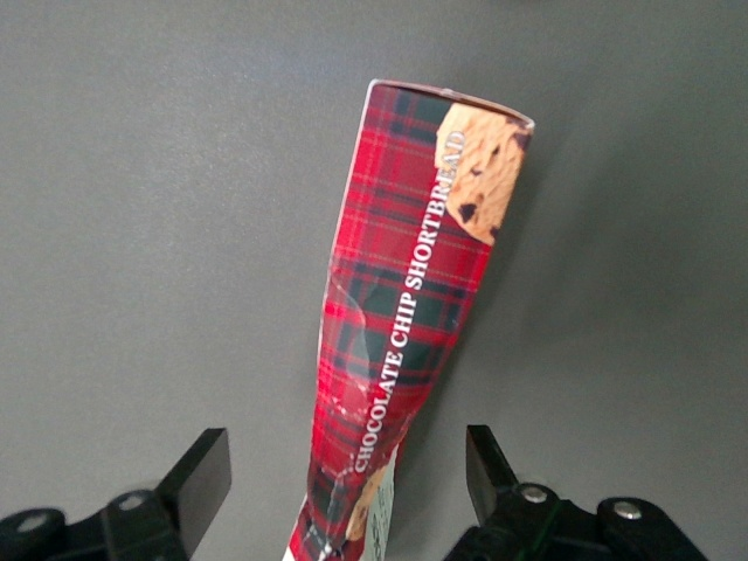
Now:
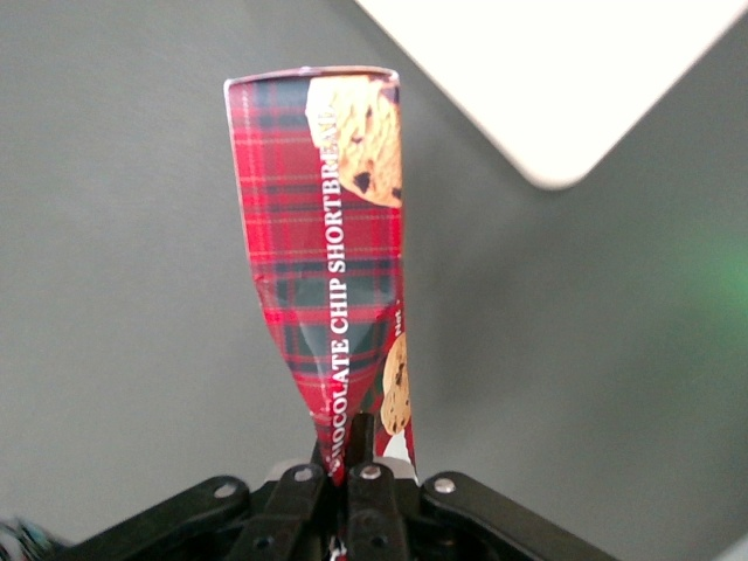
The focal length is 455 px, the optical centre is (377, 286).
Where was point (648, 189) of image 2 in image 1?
out of view
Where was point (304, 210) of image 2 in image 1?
moved
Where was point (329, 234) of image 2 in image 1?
moved
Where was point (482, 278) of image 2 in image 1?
hidden
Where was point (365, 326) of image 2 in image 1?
moved
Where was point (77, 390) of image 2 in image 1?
out of view
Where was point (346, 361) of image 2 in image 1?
moved
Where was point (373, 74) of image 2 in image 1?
moved
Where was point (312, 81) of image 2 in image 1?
moved
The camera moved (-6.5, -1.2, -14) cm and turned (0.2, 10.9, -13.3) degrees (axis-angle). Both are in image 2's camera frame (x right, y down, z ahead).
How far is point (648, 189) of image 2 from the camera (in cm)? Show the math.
In image 1: out of view, so can't triangulate
Depth by eye ≈ 33.4 cm
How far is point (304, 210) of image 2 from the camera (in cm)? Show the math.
In image 1: it moved, so can't triangulate
Depth by eye ≈ 11.5 cm
